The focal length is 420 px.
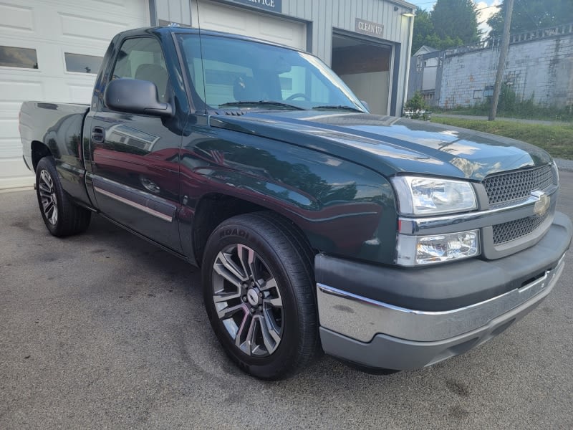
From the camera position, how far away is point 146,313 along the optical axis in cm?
280

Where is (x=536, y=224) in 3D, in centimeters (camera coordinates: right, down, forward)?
(128, 5, 213)

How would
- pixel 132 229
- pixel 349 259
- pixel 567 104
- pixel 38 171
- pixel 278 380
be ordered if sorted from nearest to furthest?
pixel 349 259 < pixel 278 380 < pixel 132 229 < pixel 38 171 < pixel 567 104

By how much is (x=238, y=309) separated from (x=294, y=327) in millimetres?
488

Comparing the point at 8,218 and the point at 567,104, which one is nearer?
the point at 8,218

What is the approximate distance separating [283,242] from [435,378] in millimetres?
1117

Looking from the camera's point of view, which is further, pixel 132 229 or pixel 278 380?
pixel 132 229

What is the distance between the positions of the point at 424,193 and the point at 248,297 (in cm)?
102

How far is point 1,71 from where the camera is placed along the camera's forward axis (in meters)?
6.38

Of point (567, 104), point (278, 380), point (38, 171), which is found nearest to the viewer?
point (278, 380)

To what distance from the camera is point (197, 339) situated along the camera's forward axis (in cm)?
250

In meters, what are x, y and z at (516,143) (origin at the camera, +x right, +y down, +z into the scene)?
(1.28, -0.40, 2.33)

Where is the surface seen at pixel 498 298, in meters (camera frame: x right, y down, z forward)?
(0.85, 0.33, 1.67)

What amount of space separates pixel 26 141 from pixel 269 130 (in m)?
3.77

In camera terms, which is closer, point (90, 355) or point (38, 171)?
point (90, 355)

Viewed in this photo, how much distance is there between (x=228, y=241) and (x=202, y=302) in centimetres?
107

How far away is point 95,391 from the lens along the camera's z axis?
201 centimetres

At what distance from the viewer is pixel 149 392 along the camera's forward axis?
2012 millimetres

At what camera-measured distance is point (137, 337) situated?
98.4 inches

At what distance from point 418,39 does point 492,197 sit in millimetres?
69644

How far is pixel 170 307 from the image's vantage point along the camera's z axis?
9.53 feet

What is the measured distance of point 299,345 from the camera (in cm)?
183

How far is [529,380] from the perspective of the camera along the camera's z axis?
2.17 m
